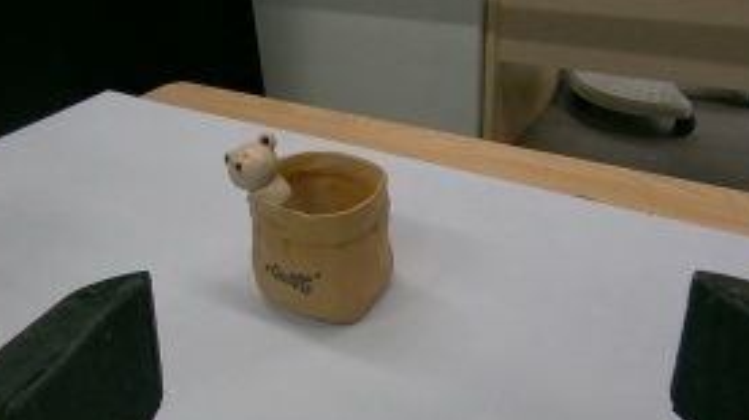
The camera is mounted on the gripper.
The estimated width of the small tan holder cup is 7.4 centimetres.
From the look of it, the small tan holder cup is 30.9 centimetres from the camera.
The estimated depth of the pale little figurine from the camera is 30.4 centimetres.
